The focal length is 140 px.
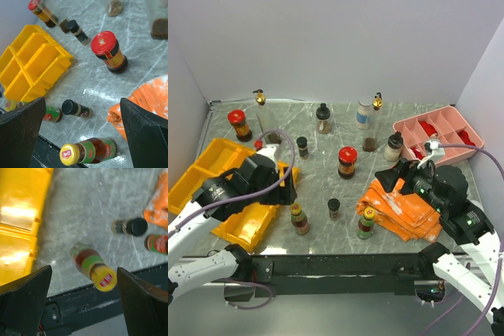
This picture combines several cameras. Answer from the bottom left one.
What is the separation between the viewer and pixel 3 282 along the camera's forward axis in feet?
1.087

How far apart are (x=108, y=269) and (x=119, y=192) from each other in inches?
10.23

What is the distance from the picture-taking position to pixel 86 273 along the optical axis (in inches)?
8.39

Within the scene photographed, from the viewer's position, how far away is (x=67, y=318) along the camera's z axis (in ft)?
1.255

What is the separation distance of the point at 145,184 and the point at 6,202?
13.91 inches

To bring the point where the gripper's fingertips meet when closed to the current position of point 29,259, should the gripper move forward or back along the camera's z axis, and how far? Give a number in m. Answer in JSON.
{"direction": "forward", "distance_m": 0.108}

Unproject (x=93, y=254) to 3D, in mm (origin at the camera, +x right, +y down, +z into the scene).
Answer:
(16, 4, 238)

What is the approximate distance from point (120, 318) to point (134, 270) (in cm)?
16.2

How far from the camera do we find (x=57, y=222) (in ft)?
1.102

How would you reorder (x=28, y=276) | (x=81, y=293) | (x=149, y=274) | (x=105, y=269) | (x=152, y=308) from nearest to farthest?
1. (x=152, y=308)
2. (x=28, y=276)
3. (x=105, y=269)
4. (x=81, y=293)
5. (x=149, y=274)

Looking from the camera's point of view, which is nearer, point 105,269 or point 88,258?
point 105,269

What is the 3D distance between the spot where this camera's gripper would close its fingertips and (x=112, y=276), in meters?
0.049

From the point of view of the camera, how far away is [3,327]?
7.3 centimetres

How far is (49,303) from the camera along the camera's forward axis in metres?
0.365

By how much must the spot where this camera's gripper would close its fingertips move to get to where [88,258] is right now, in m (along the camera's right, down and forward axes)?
(0.008, -0.008, 0.076)

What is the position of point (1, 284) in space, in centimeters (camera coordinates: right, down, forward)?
(-19.6, 7.6, 33.1)

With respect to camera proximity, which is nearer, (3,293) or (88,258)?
(3,293)

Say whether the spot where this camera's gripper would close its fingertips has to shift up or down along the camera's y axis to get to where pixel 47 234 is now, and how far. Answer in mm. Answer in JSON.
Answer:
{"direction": "up", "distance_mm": 61}

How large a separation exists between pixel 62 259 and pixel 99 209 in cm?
16.0

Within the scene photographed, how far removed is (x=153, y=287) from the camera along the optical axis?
89mm

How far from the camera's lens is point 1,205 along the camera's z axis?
302mm

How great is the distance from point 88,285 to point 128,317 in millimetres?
284

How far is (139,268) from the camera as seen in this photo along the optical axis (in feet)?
1.352

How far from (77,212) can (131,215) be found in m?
0.152

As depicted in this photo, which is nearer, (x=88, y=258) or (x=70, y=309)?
(x=88, y=258)

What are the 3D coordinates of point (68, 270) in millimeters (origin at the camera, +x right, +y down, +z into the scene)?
(-41, 48, 364)

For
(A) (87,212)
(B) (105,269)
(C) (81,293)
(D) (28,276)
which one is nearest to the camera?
(D) (28,276)
